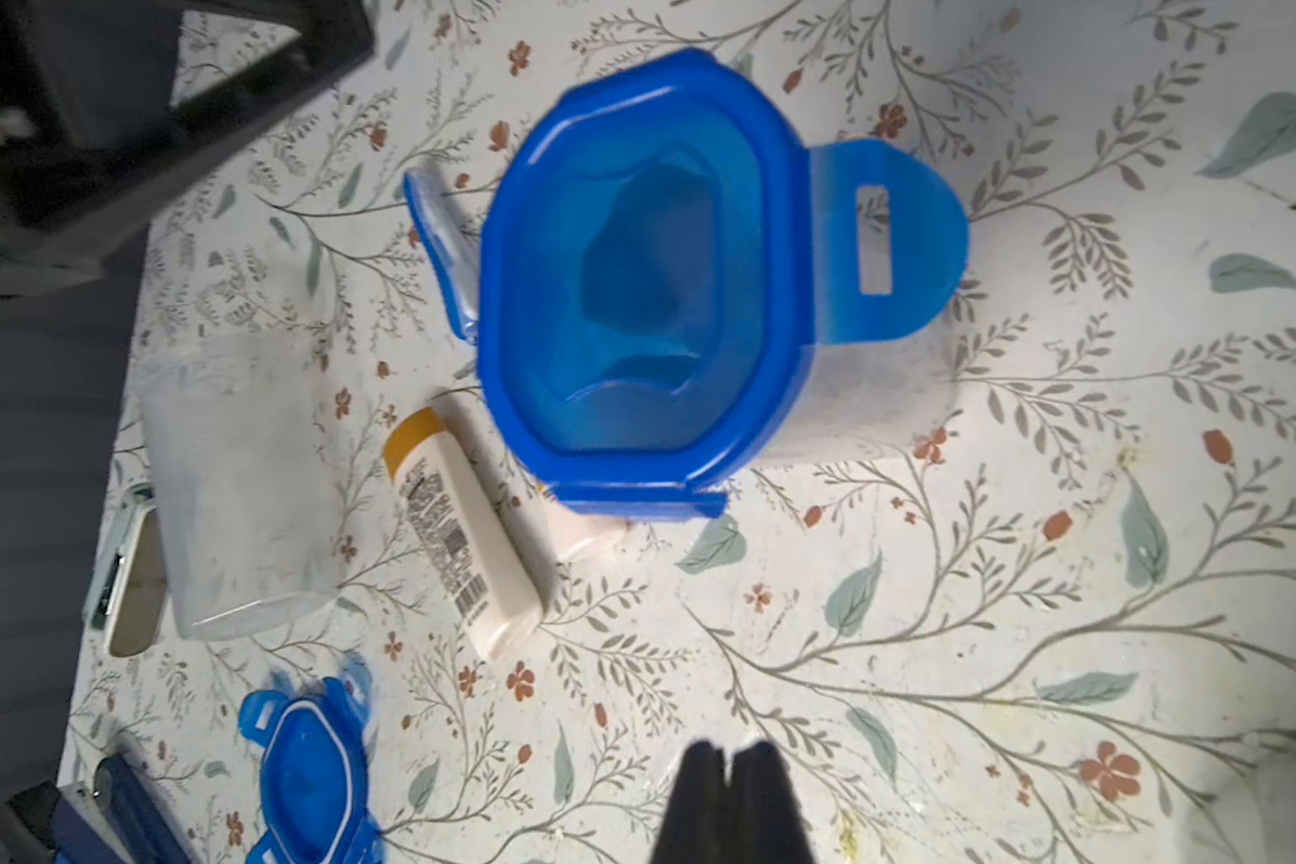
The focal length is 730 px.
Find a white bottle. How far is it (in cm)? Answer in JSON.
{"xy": [443, 501], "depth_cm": 34.4}
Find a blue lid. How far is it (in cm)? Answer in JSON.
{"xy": [645, 335], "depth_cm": 15.3}
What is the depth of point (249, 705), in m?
0.421
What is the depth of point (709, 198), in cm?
14.4
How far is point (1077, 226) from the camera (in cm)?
24.3
